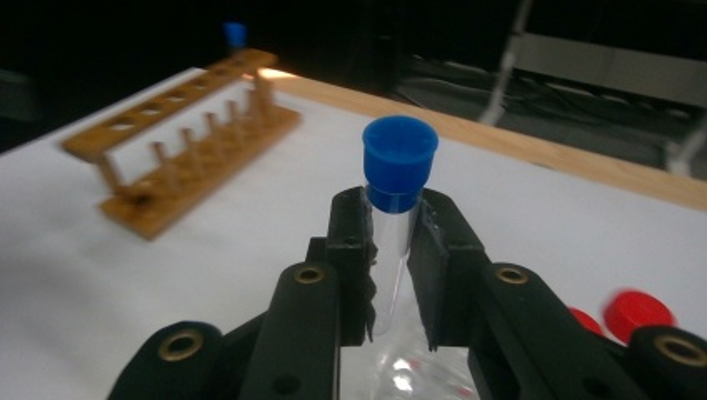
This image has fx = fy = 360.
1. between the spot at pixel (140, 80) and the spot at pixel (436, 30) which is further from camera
The spot at pixel (436, 30).
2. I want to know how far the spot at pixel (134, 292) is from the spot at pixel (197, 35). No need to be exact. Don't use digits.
One hundred thirty-five centimetres.
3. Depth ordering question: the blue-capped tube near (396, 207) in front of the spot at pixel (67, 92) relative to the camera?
Yes.
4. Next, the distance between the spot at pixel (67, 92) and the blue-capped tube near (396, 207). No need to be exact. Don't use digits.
One hundred thirty-one centimetres.
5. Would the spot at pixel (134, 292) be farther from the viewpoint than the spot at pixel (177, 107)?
No.
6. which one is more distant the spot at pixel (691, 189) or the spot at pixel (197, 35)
The spot at pixel (197, 35).
